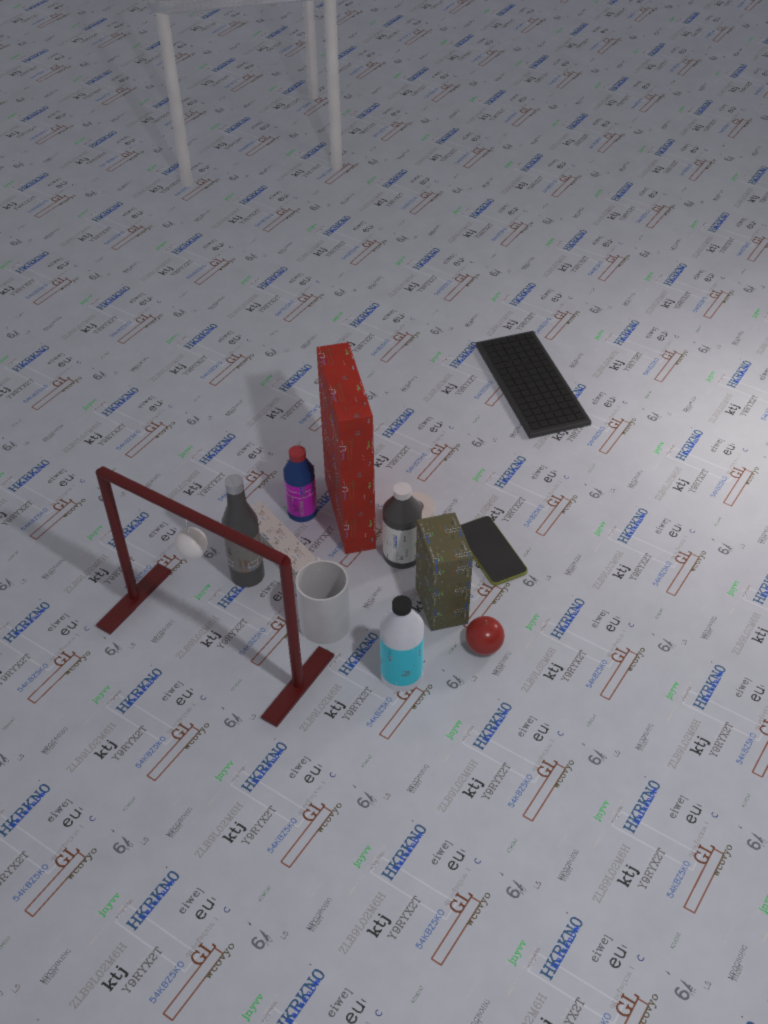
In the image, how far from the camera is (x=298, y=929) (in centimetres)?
157.6

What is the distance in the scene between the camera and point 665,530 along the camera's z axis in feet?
6.803

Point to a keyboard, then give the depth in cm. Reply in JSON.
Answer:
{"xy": [532, 384], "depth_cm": 232.7}

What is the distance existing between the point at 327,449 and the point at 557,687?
57.6 centimetres

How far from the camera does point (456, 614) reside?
190.6 cm

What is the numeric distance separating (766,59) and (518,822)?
257.2 centimetres

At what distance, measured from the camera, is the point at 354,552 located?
6.703ft

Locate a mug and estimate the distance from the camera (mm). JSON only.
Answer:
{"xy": [323, 613], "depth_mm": 1848}

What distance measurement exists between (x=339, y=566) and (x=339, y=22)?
7.507 ft

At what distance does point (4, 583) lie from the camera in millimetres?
2004

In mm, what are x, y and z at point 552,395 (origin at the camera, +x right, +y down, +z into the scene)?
(336, -233, 2307)

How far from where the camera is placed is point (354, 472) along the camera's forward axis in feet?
6.235

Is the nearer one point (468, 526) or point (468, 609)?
point (468, 609)

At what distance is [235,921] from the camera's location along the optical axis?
1584mm

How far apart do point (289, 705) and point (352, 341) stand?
3.051ft

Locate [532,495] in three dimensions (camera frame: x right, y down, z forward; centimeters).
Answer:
(27.5, -3.1, 213.7)

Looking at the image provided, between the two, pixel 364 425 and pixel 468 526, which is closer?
pixel 364 425

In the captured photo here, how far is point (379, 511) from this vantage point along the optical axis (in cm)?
211.3
